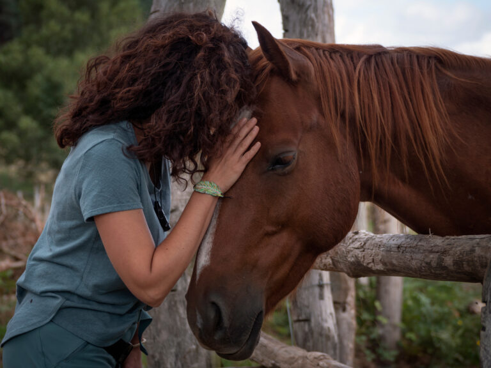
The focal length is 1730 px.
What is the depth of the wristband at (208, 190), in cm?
347.0
